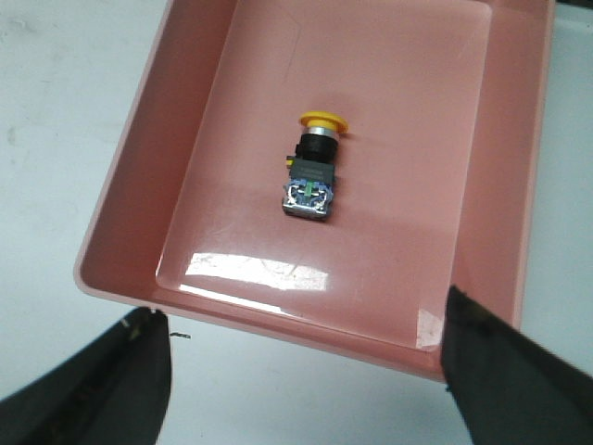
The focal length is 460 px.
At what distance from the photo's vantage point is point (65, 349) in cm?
34.0

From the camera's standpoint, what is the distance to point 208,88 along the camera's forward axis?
378 mm

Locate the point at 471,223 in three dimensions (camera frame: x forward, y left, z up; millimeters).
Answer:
(329, -127, -9)

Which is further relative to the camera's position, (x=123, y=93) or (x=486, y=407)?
(x=123, y=93)

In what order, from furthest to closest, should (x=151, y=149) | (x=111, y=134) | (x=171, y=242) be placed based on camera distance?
(x=111, y=134), (x=171, y=242), (x=151, y=149)

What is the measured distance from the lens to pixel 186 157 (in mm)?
361

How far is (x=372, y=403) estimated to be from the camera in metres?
0.325

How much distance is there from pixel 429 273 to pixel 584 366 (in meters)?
0.126

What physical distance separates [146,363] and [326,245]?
255 millimetres

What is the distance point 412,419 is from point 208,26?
1.063 ft

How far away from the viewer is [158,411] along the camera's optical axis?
10.8cm

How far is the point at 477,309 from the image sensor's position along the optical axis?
0.104 m

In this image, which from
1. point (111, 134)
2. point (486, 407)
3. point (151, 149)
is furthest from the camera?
point (111, 134)

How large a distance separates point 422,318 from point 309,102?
192 mm

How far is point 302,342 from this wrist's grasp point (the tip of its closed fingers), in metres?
0.137

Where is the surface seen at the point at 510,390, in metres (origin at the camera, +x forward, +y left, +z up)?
(0.082, -0.039, -0.032)

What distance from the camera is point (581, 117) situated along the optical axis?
1.224ft

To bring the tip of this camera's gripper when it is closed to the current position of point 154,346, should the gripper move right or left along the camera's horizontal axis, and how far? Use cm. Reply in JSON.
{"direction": "left", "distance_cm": 3.5}

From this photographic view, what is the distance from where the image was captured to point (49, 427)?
6.6 centimetres

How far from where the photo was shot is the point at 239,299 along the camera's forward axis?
1.116 ft

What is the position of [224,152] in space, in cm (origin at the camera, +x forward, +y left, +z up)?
(36.9, 5.6, 4.8)

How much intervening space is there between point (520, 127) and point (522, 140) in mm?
12

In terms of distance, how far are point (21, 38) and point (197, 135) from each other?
18.4 centimetres

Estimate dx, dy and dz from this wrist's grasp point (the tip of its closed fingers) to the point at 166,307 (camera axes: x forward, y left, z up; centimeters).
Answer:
(13.2, 7.2, -2.0)

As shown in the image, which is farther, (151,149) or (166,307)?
(151,149)

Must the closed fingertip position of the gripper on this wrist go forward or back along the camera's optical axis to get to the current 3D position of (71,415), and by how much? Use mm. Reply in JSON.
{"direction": "back", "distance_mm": 45}
